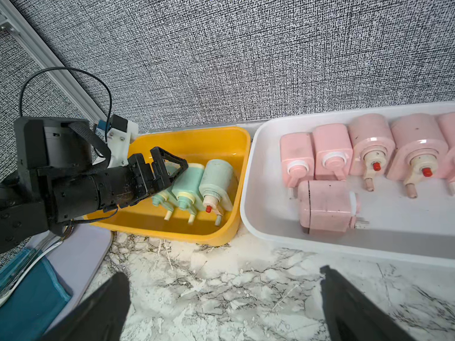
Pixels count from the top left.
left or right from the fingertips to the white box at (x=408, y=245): Right.
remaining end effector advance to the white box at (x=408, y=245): 6 inches.
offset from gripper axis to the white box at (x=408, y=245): Right: 10 inches and down: 5 inches.
